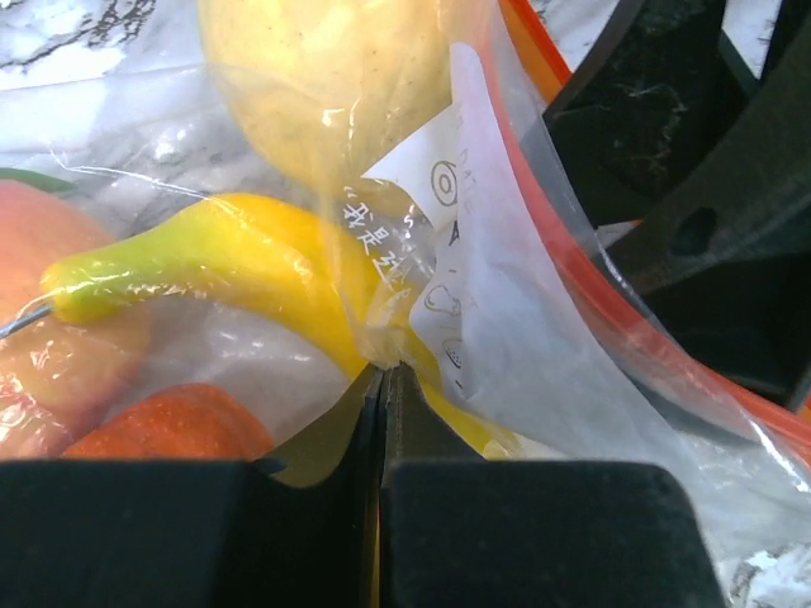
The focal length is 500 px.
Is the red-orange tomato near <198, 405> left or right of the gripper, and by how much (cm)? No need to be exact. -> 5 left
